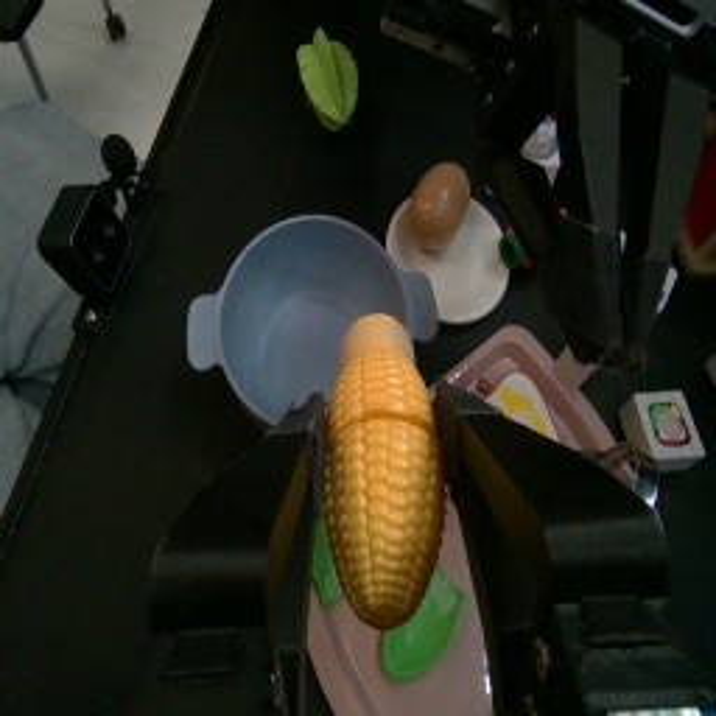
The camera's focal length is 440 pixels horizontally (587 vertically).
how far between the spot at pixel (79, 60) and the white saucer located at (471, 275)
=> From the spot at pixel (79, 60) to the white saucer located at (471, 275) it is 74.3 in.
Estimate depth: the spot at pixel (158, 76).
=> Measured from the camera, the spot at pixel (158, 76) is 63.5 in away.
distance from camera to the green leaf located at (331, 79)?
=> The estimated depth of the green leaf located at (331, 79) from the camera is 15.5 in.
Which object has the greater depth, the grey bowl located at (303, 309) or the yellow corn cob located at (378, 448)?
=> Seen from the camera, of the grey bowl located at (303, 309) and the yellow corn cob located at (378, 448) the further one is the grey bowl.
